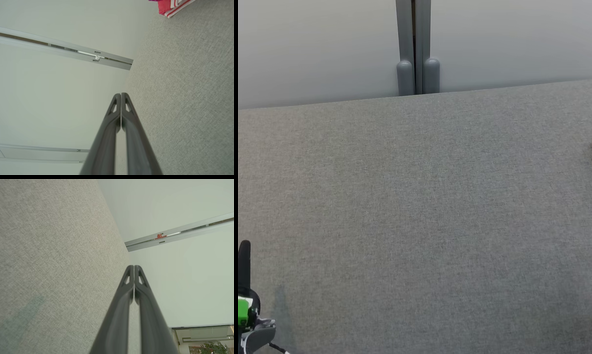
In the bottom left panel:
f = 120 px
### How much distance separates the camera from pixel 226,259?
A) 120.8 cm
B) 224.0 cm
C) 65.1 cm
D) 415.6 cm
C) 65.1 cm

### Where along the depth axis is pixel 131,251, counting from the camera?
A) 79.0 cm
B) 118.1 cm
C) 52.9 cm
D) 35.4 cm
A) 79.0 cm

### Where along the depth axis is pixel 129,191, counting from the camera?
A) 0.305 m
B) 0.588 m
B) 0.588 m

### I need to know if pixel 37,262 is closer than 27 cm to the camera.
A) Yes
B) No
A) Yes

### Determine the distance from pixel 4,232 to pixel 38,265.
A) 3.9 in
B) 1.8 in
B) 1.8 in

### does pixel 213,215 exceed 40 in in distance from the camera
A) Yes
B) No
B) No

